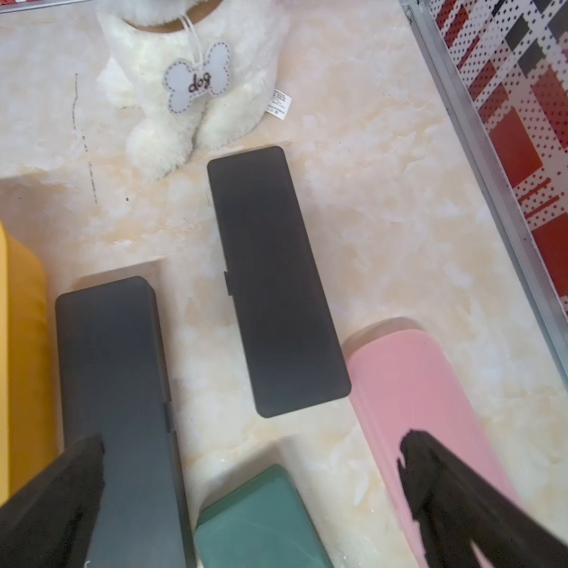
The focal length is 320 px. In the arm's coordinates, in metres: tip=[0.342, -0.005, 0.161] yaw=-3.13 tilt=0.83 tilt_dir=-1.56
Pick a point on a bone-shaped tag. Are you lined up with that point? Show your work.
Bone-shaped tag: pixel (198, 83)
Spot straight below the gripper: (251, 430)
Gap right in the image ≈ -0.038 m
Gap up in the image ≈ 0.212 m
Image right, in the arm's axes = (cos(yaw), sin(yaw)) = (cos(-3.13), sin(-3.13)) = (-1.000, -0.012)
Image up, in the arm's axes = (-sin(yaw), cos(yaw)) = (0.012, -1.000)
Move = gap right × image right + gap up × image up = -0.038 × (-1.000, -0.012) + 0.212 × (0.012, -1.000) = (0.041, -0.212) m
New position = tip + move = (0.342, -0.005) + (0.041, -0.212) = (0.383, -0.217) m
Length of the move = √(0.041² + (-0.212)²) = 0.216 m
Lined up (within 0.02 m)? 0.216 ≥ 0.02, so no
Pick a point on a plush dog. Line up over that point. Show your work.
Plush dog: pixel (146, 123)
Spot straight below the gripper: (251, 430)
Gap right in the image ≈ -0.089 m
Gap up in the image ≈ 0.224 m
Image right, in the arm's axes = (cos(yaw), sin(yaw)) = (cos(-3.13), sin(-3.13)) = (-1.000, -0.012)
Image up, in the arm's axes = (-sin(yaw), cos(yaw)) = (0.012, -1.000)
Move = gap right × image right + gap up × image up = -0.089 × (-1.000, -0.012) + 0.224 × (0.012, -1.000) = (0.092, -0.223) m
New position = tip + move = (0.342, -0.005) + (0.092, -0.223) = (0.434, -0.228) m
Length of the move = √(0.092² + (-0.223)²) = 0.241 m
Lined up already (within 0.02 m)? 0.241 ≥ 0.02, so no
